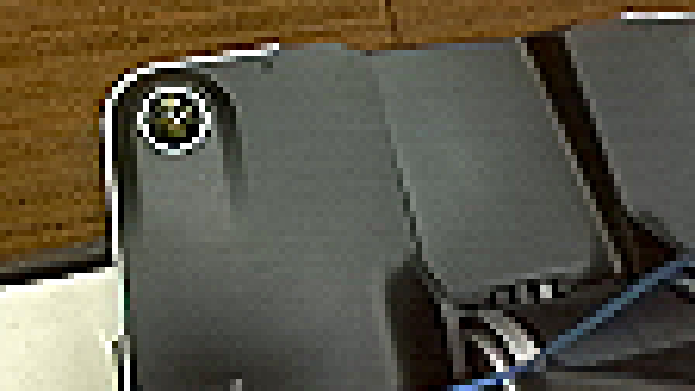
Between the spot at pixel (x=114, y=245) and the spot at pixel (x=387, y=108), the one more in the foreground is the spot at pixel (x=114, y=245).
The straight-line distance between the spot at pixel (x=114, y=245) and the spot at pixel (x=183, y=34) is 40.5cm.
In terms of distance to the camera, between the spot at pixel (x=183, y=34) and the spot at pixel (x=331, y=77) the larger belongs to the spot at pixel (x=183, y=34).
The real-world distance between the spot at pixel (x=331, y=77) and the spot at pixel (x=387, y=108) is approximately 6.4cm.
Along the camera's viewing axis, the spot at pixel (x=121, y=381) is 39.4cm out.
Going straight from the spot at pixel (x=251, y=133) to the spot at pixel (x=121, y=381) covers 20.8cm.
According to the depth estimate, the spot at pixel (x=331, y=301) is 43.5cm from the camera.
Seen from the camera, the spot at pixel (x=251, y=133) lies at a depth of 45.6cm.
